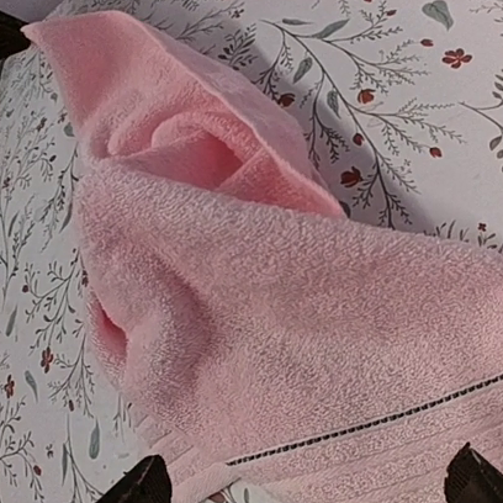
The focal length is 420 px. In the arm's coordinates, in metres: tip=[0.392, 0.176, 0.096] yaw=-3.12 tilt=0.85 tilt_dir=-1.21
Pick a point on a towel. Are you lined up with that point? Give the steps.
Towel: at (314, 339)
Where the gripper would land, going straight down: (375, 445)
Gap right in the image ≈ -0.026 m
Gap up in the image ≈ 0.049 m
Image right, in the arm's axes = (cos(yaw), sin(yaw)) = (cos(-3.12), sin(-3.12)) = (-1.000, -0.022)
Image up, in the arm's axes = (-sin(yaw), cos(yaw)) = (0.022, -1.000)
Move = gap right · image right + gap up · image up = -0.026 · (-1.000, -0.022) + 0.049 · (0.022, -1.000) = (0.027, -0.048) m
Goal = tip + move = (0.392, 0.176) + (0.027, -0.048) = (0.419, 0.128) m
Length of the move = √(0.027² + (-0.048)²) = 0.055 m
Lined up (within 0.02 m)? 0.055 ≥ 0.02, so no
